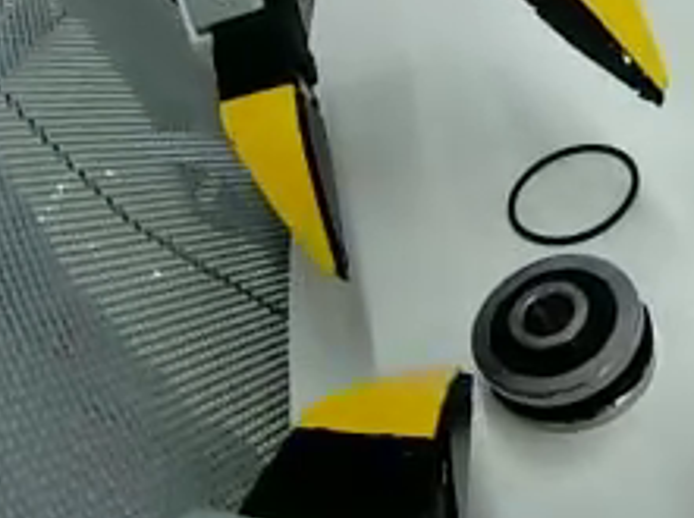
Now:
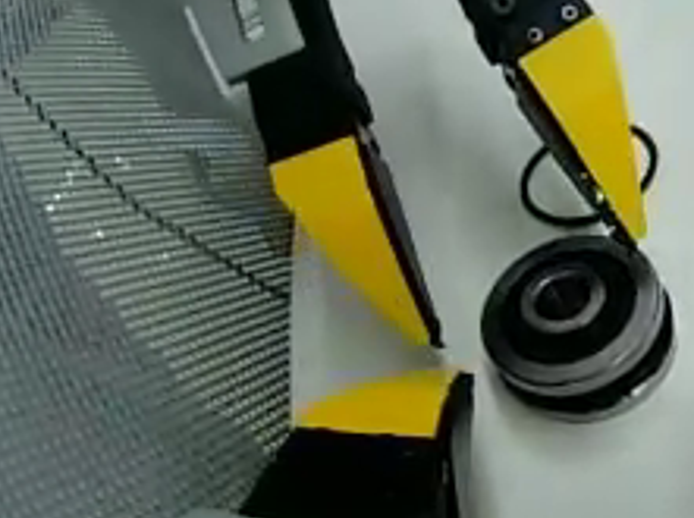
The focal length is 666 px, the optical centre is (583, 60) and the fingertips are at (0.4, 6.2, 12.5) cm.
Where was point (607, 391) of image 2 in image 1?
[591, 402]
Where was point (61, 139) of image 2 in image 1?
[63, 160]
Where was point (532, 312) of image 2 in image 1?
[519, 328]
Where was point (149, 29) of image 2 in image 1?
[139, 47]
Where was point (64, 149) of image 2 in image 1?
[66, 169]
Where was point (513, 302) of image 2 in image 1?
[502, 318]
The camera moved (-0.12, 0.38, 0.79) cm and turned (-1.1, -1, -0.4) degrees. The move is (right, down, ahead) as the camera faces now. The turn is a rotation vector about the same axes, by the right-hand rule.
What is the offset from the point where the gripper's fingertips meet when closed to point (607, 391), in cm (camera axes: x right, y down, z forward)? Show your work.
Same point in image 1: (591, 402)
Lens distortion: too large to triangulate
Estimated depth ≈ 12.5 cm
Right of the camera ≈ 0.5 cm
Down from the camera ≈ 6.8 cm
Offset = (right, down, depth) − fingertips = (0.5, 6.8, 12.5) − (0.4, 6.2, 12.5) = (0.1, 0.6, 0.0) cm
Would the fingertips close on that exact spot? yes
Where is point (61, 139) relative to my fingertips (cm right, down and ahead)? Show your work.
Same point in image 1: (63, 160)
Lens distortion: too large to triangulate
Estimated depth ≈ 17.2 cm
Right of the camera ≈ -17.6 cm
Down from the camera ≈ 2.7 cm
Offset = (right, down, depth) − fingertips = (-17.6, 2.7, 17.2) − (0.4, 6.2, 12.5) = (-18.0, -3.5, 4.7) cm
Would the fingertips close on that exact spot? no
